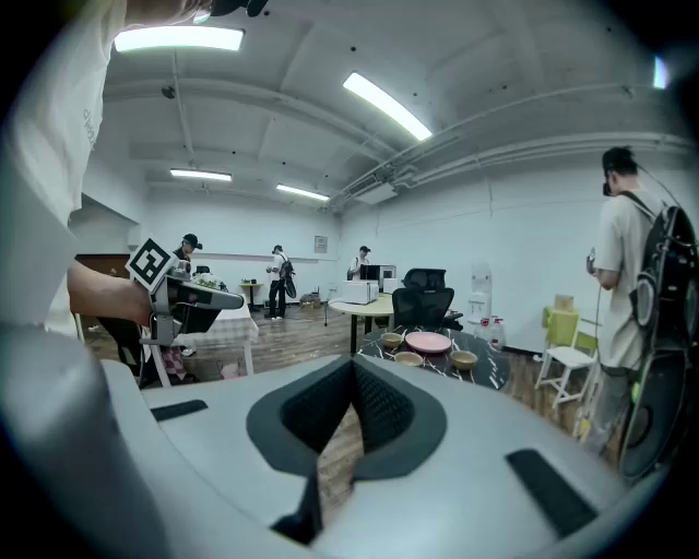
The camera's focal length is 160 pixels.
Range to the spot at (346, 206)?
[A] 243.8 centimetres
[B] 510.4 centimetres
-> B
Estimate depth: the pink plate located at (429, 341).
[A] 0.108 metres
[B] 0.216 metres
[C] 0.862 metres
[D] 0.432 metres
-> C
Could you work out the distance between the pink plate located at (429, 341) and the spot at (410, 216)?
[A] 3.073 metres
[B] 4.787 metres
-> A
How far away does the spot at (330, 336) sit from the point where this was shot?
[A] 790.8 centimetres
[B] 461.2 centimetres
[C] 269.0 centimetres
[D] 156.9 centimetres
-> C
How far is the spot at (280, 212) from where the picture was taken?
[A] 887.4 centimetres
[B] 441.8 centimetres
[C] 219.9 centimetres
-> B
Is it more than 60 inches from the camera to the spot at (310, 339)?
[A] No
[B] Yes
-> B
